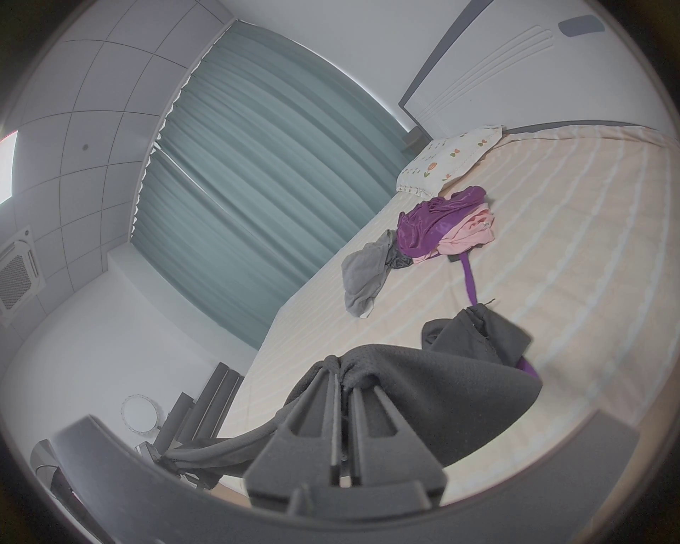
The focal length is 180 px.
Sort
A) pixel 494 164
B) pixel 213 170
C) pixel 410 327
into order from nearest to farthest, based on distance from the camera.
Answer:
pixel 410 327 → pixel 494 164 → pixel 213 170

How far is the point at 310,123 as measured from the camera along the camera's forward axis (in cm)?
127.8

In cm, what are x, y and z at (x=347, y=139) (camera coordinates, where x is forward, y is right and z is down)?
(133.5, 7.1, -111.9)

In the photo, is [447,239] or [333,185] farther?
[333,185]

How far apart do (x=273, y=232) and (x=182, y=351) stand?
2.21 m

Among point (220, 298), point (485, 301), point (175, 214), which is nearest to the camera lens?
point (485, 301)

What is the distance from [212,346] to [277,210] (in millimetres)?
2082

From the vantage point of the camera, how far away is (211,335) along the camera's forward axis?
2.24m

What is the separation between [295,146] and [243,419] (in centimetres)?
191.3

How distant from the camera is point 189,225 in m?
1.73

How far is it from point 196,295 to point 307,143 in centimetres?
240.7

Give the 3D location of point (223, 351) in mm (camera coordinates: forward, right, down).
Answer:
(2231, -1663, 1126)

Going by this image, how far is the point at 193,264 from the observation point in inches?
77.37

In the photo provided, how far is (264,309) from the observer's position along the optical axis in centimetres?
220.1

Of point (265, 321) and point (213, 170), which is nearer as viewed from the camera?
point (213, 170)

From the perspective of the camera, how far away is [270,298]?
2114 mm

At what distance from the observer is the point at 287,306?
1.55 metres

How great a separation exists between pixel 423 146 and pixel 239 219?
5.856 ft

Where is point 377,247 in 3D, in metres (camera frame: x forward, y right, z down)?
(0.599, 0.127, -0.081)

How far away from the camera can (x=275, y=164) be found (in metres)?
1.44

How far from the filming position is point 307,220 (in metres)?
1.67

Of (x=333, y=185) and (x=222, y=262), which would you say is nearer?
(x=333, y=185)

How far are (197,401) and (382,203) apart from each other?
117.44 inches
